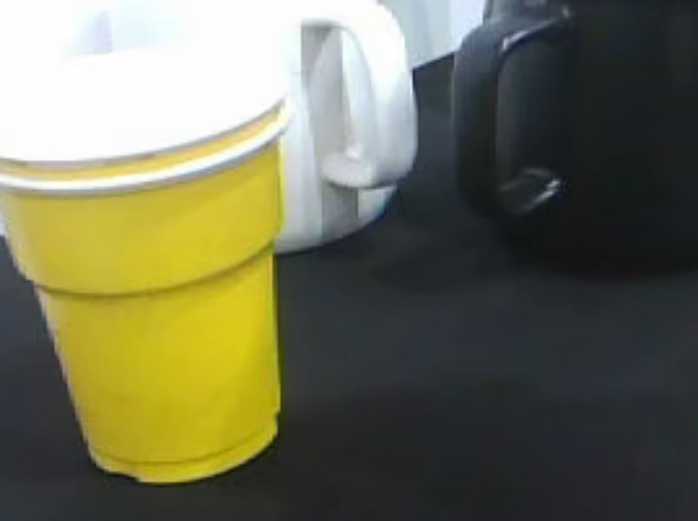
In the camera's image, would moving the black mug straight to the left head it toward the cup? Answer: Yes.
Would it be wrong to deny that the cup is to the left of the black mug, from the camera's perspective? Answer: Yes.
